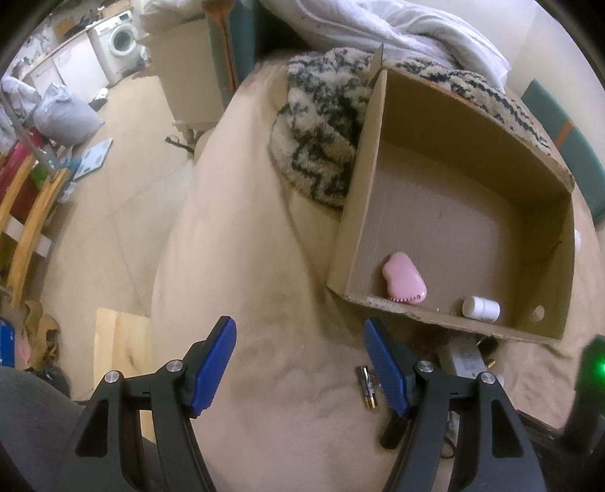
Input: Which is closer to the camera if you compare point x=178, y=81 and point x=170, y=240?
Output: Of point x=178, y=81 and point x=170, y=240, the one in front from the camera's view is point x=170, y=240.
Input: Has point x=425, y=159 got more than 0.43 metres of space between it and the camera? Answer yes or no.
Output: no
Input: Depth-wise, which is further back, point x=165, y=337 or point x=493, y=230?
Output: Checking point x=165, y=337 against point x=493, y=230, the farther from the camera turns out to be point x=493, y=230.
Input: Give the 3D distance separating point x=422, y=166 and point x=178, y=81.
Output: Measured point to point, point x=422, y=166 and point x=178, y=81 are 0.800 metres apart.
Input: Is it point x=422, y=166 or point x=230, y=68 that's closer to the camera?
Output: Of point x=422, y=166 and point x=230, y=68, the camera is closer to point x=422, y=166.
